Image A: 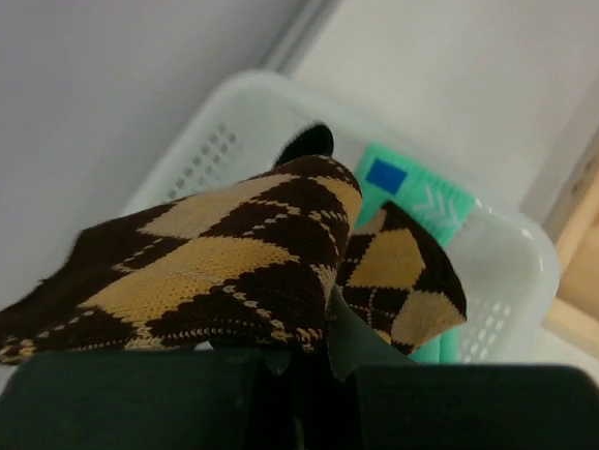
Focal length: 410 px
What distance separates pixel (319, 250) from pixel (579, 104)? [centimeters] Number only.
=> 37.1
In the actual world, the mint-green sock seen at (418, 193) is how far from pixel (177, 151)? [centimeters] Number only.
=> 17.3
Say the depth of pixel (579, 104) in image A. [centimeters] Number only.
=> 35.5
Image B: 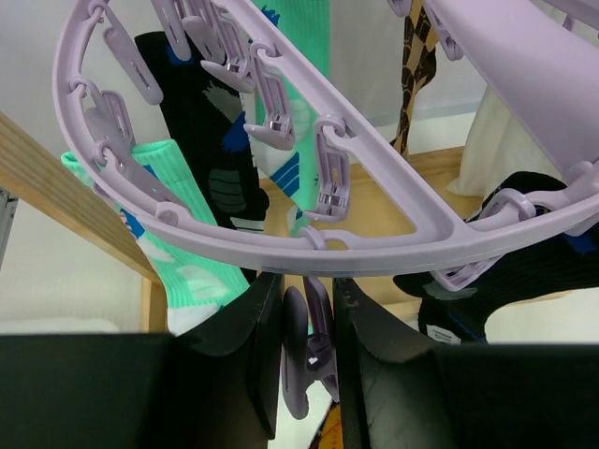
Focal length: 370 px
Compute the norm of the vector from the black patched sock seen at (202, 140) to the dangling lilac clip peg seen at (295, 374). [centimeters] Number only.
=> 27.8
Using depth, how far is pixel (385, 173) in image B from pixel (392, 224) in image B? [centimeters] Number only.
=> 45.1
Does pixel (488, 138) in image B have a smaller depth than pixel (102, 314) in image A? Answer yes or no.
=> No
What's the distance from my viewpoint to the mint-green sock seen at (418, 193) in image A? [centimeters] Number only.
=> 24.2
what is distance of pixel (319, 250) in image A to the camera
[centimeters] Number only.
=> 10.2
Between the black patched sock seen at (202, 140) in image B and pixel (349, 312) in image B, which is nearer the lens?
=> pixel (349, 312) in image B
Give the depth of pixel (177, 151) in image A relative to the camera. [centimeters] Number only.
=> 29.7
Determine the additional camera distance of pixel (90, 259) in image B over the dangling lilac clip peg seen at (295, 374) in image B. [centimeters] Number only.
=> 46.5
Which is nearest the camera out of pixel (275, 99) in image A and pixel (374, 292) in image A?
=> pixel (374, 292) in image A
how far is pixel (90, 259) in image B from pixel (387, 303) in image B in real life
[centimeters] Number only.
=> 47.7
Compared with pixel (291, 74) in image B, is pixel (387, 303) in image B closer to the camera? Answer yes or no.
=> No
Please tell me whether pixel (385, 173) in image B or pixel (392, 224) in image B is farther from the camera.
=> pixel (392, 224) in image B
